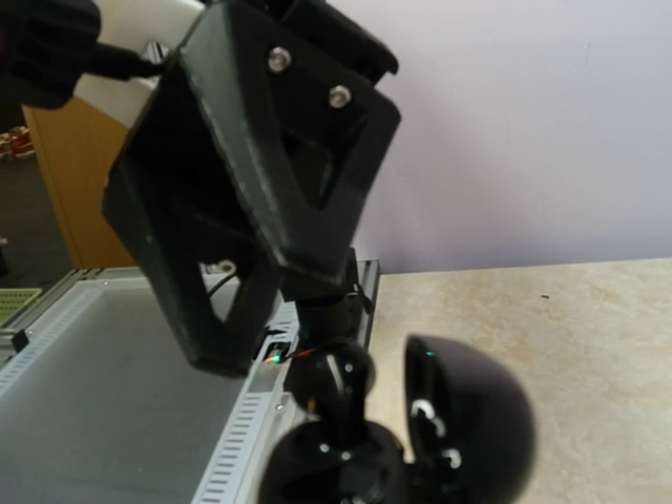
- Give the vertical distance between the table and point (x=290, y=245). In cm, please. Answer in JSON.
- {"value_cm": 32.6}
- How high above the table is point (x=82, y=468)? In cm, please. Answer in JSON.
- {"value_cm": 0.0}
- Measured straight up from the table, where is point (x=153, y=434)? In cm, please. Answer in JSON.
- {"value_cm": 0.0}
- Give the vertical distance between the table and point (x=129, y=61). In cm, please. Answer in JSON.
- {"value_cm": 36.4}
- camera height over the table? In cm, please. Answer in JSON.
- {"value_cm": 36.6}
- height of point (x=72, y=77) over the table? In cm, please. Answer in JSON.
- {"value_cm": 36.4}
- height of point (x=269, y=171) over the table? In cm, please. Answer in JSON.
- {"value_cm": 33.8}
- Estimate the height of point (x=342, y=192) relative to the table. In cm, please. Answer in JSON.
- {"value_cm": 32.7}
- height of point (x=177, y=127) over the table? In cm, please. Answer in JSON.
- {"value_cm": 34.2}
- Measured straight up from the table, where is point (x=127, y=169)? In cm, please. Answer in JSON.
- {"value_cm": 33.3}
